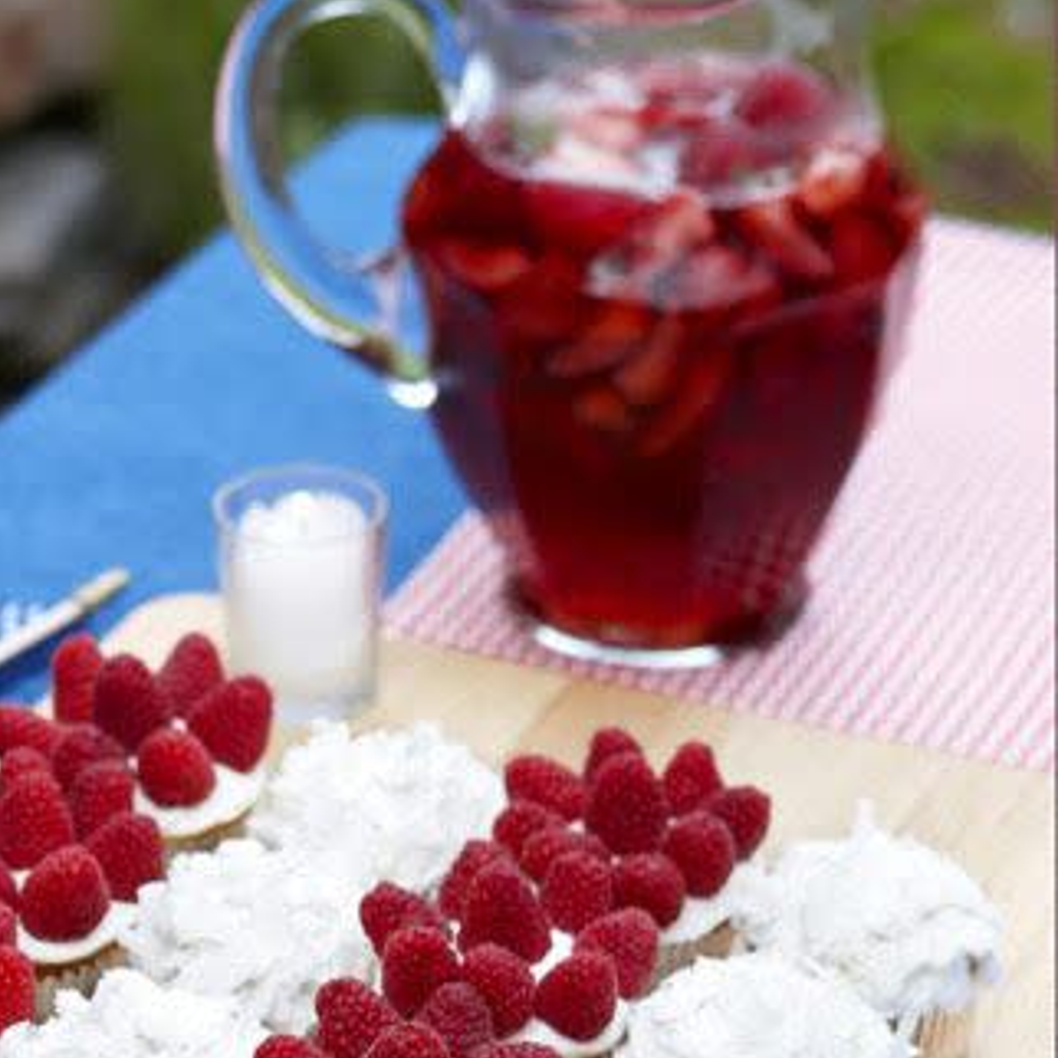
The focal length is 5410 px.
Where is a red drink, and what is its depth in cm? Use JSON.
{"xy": [662, 333], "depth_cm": 144.9}
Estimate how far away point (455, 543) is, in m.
1.617
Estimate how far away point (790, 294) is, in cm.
145.1
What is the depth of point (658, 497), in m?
1.484
